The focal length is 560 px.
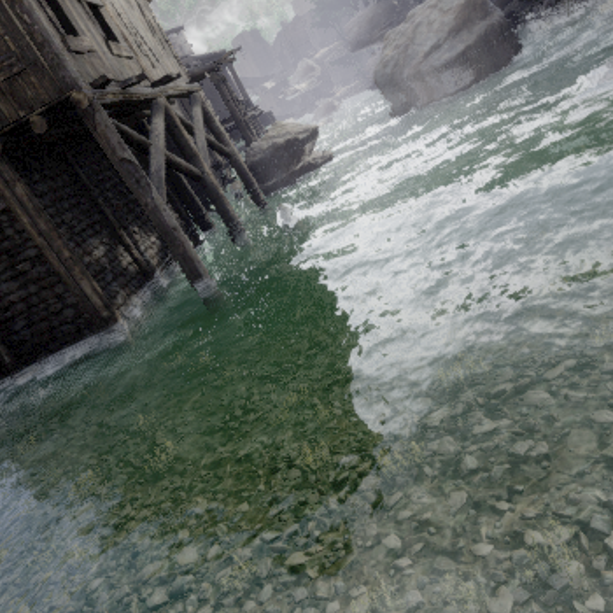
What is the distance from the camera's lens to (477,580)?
3.36 meters

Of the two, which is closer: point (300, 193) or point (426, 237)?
point (426, 237)

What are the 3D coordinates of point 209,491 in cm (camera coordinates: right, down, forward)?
(-105, 203, 597)

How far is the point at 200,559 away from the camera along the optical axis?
501cm

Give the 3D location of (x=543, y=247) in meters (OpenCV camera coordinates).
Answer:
(3.27, -0.77, 7.65)

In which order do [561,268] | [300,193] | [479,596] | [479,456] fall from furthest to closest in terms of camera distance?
[300,193], [561,268], [479,456], [479,596]

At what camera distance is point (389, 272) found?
376 inches

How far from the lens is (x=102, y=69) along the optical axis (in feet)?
42.5

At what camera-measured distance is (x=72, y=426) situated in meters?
9.46

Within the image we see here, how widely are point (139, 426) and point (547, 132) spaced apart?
10.5m

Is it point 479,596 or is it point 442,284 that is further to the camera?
point 442,284

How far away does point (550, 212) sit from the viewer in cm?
862

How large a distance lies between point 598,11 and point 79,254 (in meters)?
19.2

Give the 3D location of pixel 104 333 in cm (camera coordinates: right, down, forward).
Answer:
(-446, 68, 1273)

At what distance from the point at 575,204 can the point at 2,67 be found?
10.4 m

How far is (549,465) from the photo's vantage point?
4147 millimetres

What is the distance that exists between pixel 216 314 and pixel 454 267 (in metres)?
5.30

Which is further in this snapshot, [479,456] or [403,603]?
[479,456]

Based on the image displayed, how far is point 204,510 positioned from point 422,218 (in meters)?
7.74

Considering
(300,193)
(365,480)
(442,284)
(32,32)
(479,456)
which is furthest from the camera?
(300,193)

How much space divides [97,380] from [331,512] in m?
7.26

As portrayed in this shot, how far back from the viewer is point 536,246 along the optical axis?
780 centimetres

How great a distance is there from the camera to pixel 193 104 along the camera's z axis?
19279 millimetres
